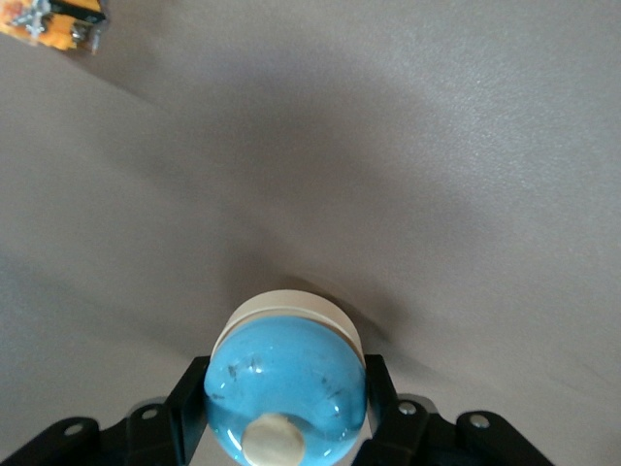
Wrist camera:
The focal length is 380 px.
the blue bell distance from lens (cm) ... 12
